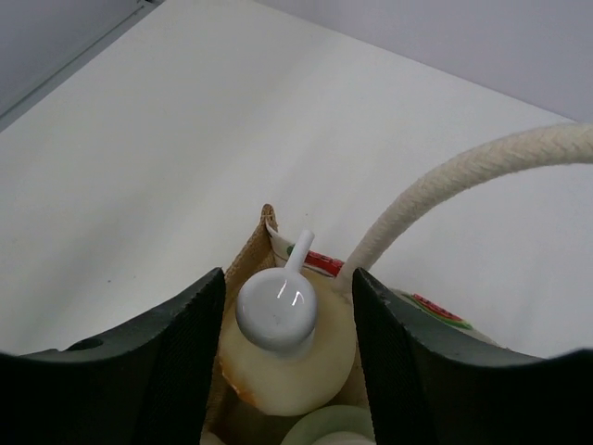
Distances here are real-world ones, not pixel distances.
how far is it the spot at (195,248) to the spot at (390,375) 29.0 cm
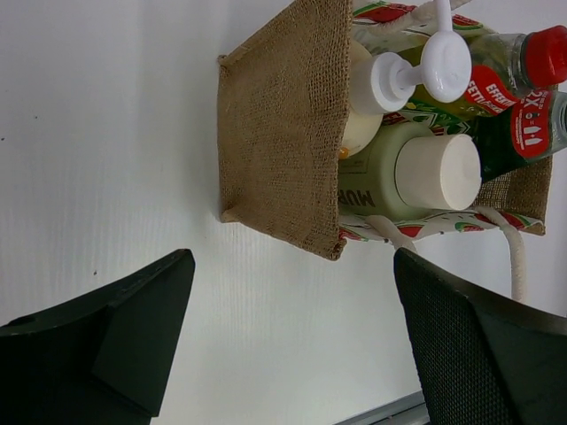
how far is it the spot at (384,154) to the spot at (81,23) 23.0 cm
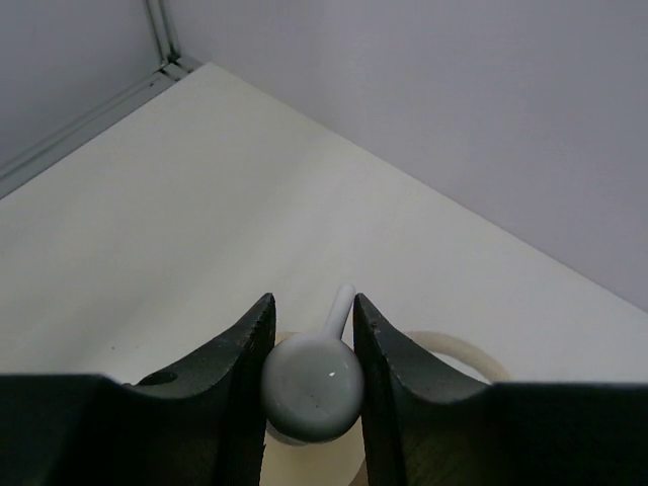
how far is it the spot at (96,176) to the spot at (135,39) 26.5 cm
